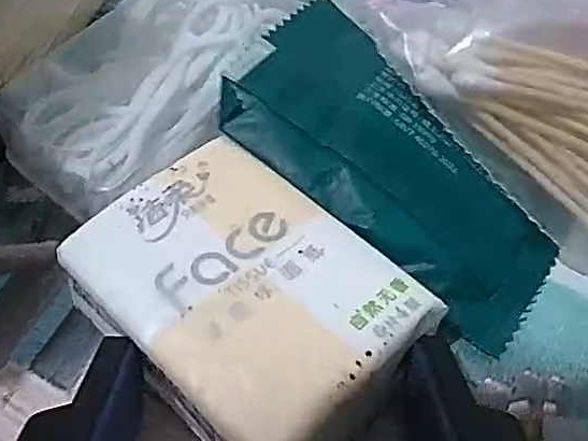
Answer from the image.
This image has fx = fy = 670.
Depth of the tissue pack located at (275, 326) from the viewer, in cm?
11.2 cm
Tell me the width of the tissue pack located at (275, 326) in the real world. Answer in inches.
1.6 in
